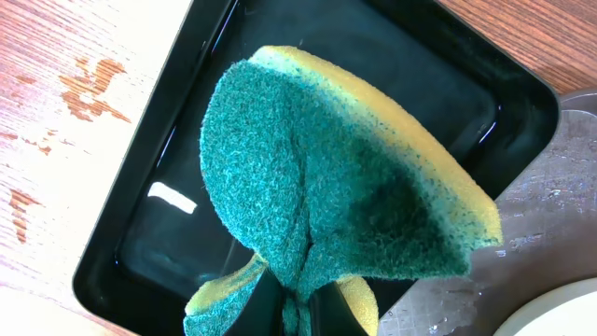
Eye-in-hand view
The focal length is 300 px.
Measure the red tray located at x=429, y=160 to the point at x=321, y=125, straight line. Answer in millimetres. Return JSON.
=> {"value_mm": null}
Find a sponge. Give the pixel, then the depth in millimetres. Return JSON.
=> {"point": [345, 177], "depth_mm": 74}
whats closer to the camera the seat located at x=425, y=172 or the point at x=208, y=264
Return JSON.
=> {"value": null}
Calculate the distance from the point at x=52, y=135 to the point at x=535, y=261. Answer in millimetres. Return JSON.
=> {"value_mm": 357}
